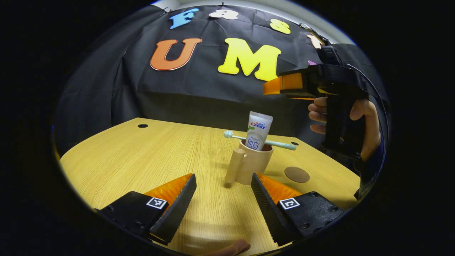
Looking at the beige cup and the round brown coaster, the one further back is the round brown coaster.
